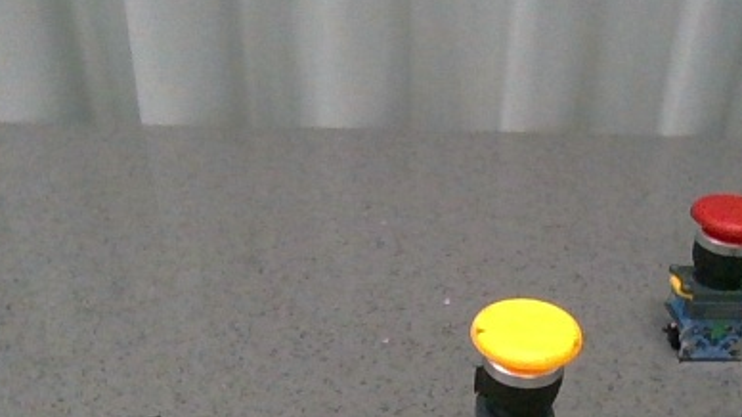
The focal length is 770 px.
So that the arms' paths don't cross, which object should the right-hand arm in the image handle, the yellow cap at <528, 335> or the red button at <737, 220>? The red button
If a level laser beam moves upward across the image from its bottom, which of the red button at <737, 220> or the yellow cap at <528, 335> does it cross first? The yellow cap
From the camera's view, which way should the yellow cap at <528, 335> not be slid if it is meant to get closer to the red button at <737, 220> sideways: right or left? Left
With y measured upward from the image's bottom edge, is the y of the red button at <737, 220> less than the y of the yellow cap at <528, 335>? No
